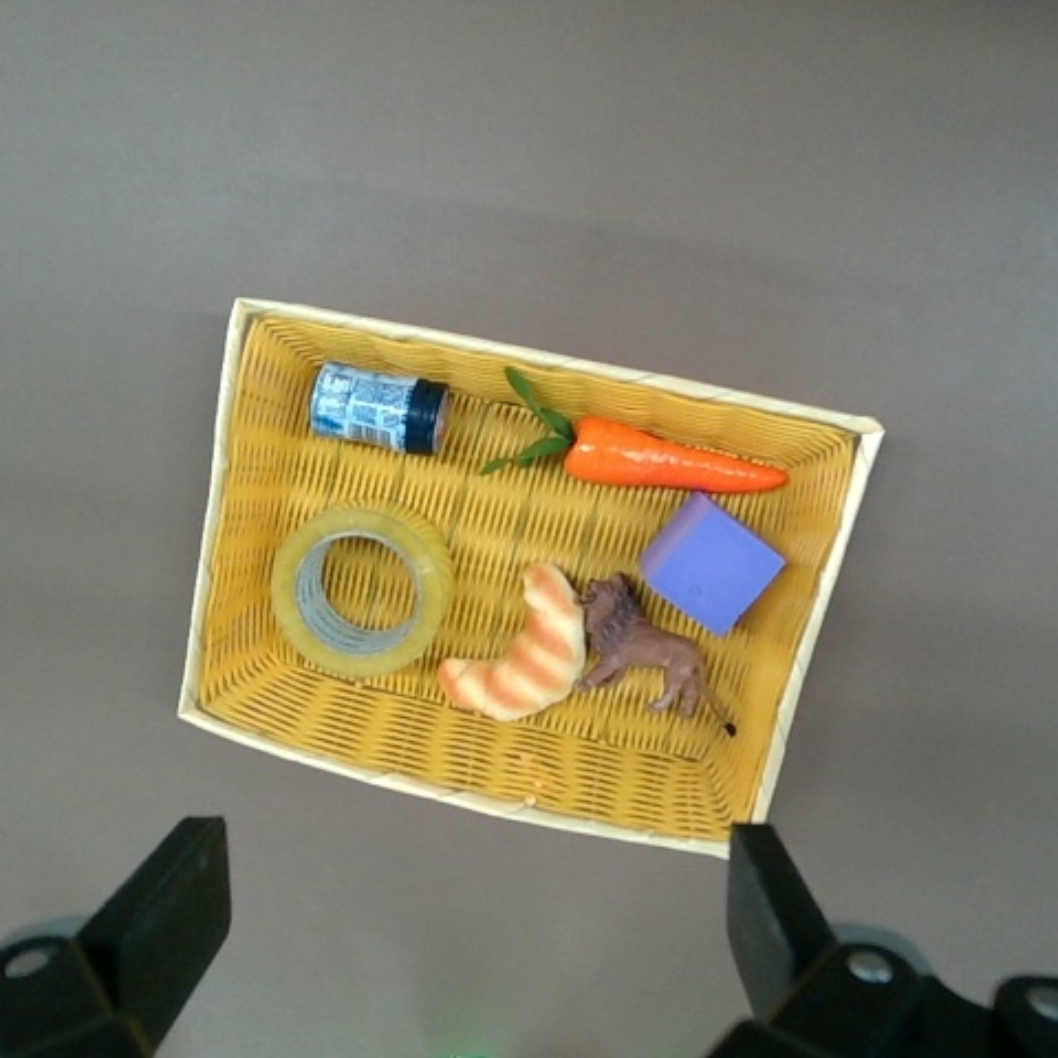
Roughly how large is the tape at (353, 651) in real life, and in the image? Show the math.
True size ≈ 11.5 cm
Edge pixels: (272, 590), (452, 590)
Size in pixels = 452 − 272 = 180 px
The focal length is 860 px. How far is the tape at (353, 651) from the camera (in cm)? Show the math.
Depth = focal length × true size ÷ size in pixels = 860 × 11.5 ÷ 180 = 54.9 cm
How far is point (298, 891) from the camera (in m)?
0.644
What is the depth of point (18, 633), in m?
0.621
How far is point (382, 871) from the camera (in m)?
0.636
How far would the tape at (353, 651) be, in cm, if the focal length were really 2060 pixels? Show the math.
Depth = focal length × true size ÷ size in pixels = 2060 × 11.5 ÷ 180 = 131.6 cm
